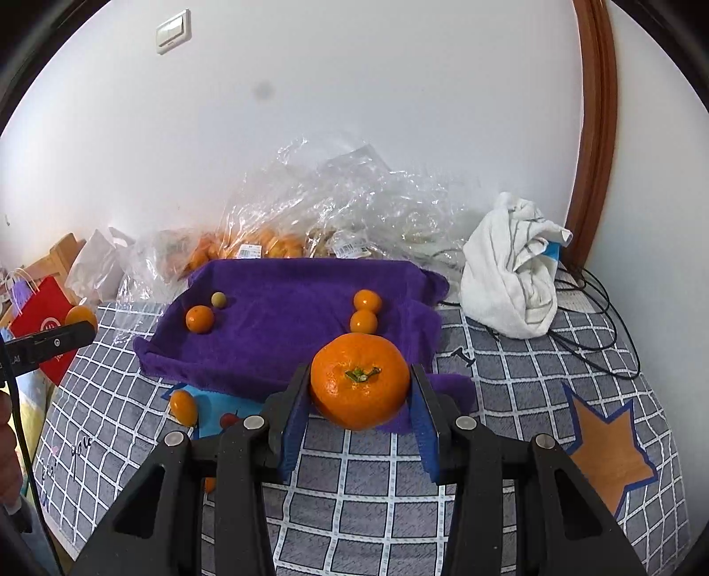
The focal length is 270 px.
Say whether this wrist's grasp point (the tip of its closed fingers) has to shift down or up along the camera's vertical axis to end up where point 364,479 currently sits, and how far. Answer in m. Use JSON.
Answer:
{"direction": "down", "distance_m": 0.115}

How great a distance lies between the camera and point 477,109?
0.349 m

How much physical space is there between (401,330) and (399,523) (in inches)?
8.12

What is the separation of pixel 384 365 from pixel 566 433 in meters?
0.242

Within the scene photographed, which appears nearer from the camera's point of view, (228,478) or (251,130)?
(228,478)

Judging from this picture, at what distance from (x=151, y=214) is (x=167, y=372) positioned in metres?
0.487

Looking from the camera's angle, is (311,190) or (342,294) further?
(311,190)

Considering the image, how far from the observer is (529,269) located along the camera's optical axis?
311 mm

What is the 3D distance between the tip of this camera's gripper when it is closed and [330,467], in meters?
0.138

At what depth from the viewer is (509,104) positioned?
330mm

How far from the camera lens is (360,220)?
0.429 metres

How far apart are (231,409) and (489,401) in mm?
267

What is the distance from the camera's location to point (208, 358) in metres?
0.300

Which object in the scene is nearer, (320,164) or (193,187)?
(320,164)

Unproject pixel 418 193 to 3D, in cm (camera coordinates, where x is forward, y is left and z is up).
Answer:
(39.9, -9.2, 17.0)

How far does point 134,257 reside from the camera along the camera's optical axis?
40.0cm

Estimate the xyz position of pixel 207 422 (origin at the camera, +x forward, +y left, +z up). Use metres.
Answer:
(0.241, 0.165, -0.129)

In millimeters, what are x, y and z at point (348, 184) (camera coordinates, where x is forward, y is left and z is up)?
(432, 19, 199)

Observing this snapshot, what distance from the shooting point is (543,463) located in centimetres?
5.2

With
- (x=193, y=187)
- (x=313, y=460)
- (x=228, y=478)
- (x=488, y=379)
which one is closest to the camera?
(x=228, y=478)

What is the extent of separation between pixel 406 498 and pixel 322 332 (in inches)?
8.22

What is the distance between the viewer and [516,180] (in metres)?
0.421

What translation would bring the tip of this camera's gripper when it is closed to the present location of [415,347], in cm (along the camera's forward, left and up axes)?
(13.2, -5.3, -0.8)

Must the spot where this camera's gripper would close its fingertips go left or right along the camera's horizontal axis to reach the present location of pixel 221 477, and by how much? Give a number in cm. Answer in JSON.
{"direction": "left", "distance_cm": 3.5}

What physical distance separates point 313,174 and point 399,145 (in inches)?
6.21

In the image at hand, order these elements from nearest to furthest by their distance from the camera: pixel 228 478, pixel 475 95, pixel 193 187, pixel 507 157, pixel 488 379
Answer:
pixel 228 478 < pixel 488 379 < pixel 475 95 < pixel 507 157 < pixel 193 187

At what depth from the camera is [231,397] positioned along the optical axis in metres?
0.264
